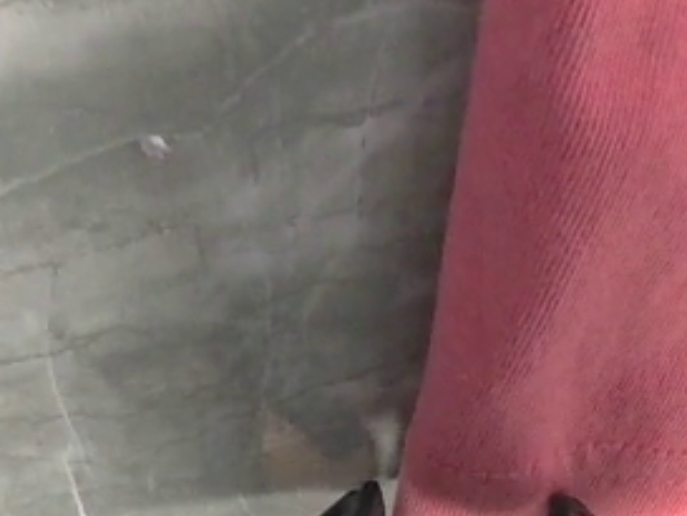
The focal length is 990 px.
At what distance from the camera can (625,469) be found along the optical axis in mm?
145

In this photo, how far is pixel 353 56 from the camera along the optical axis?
10.5 centimetres

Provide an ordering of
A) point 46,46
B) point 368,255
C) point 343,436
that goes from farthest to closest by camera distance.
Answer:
1. point 343,436
2. point 368,255
3. point 46,46

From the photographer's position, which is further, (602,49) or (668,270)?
(668,270)

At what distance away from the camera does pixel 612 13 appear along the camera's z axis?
10.2 centimetres

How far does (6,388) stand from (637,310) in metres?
0.080

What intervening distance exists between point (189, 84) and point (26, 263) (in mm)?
28

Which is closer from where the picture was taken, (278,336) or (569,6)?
(569,6)

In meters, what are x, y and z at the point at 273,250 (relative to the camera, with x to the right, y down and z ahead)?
(-0.008, -0.001, 0.119)

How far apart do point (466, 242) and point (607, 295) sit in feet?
0.072

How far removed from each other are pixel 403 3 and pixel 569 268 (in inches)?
1.54

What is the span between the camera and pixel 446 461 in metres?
0.137

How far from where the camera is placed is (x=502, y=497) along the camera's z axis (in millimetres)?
142

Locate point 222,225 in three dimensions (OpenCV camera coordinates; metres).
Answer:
(-0.013, -0.003, 0.115)

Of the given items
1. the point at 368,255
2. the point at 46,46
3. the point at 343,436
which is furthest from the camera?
the point at 343,436

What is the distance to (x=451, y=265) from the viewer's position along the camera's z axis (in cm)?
12.2

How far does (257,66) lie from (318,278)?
0.030m

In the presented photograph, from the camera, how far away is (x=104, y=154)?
10.6cm

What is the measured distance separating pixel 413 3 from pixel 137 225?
3.8 centimetres

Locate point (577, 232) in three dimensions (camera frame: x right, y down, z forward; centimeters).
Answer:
(2.8, -0.3, 11.8)

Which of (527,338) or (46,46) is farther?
(527,338)

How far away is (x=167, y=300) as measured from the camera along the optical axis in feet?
0.397

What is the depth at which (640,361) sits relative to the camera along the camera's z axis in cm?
13.5
